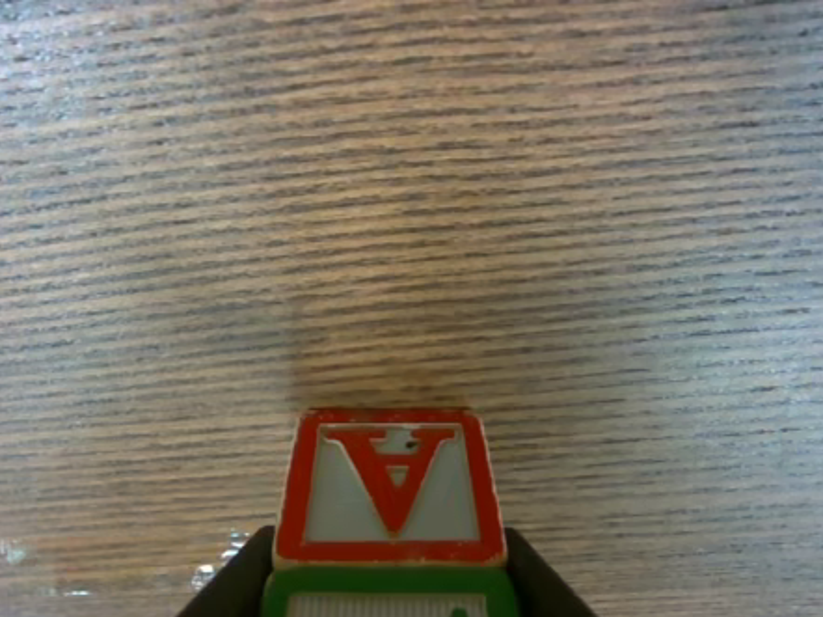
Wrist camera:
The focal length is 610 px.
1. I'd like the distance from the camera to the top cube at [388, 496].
8.3 centimetres
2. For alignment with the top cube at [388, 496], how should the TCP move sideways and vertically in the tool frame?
right 0.0 centimetres / up 1.7 centimetres
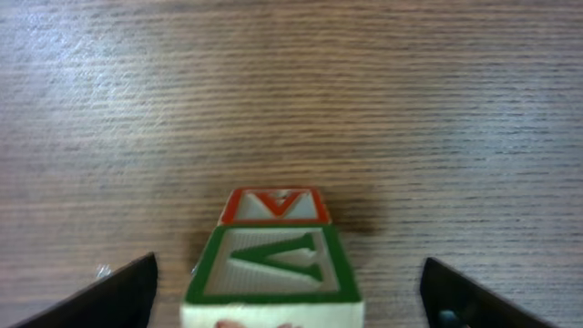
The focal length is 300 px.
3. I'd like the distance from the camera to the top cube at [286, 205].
9.2 centimetres
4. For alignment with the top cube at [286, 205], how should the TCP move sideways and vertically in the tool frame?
left 0.1 centimetres / up 2.1 centimetres
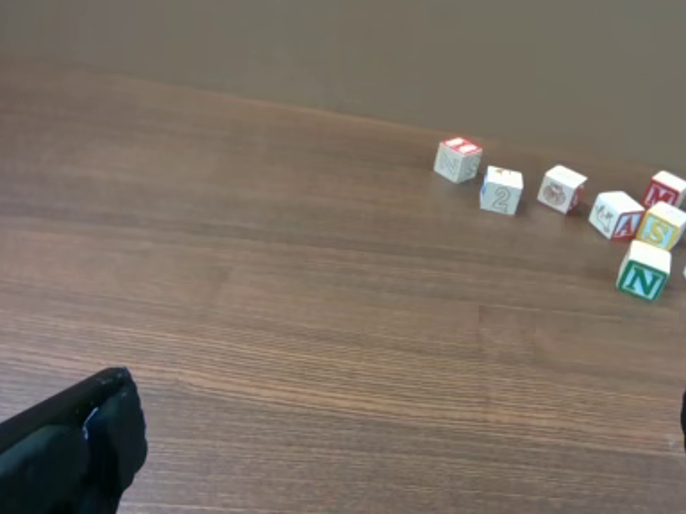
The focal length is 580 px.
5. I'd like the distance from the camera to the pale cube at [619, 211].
49.3 centimetres
